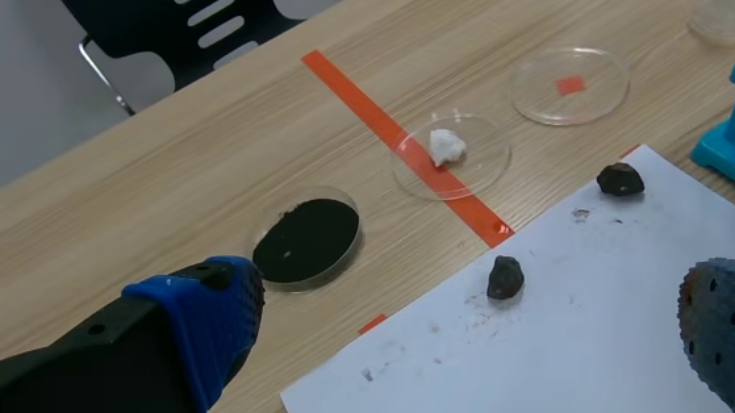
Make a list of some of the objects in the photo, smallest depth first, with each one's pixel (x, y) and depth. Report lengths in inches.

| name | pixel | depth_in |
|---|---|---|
| dark rock | [506, 278] | 12.3 |
| dark rock | [619, 179] | 13.1 |
| orange tape strip | [471, 211] | 14.4 |
| black powder | [307, 240] | 14.9 |
| petri dish | [308, 237] | 14.9 |
| white cotton ball | [446, 145] | 15.3 |
| petri dish | [488, 155] | 15.4 |
| petri dish | [560, 86] | 16.4 |

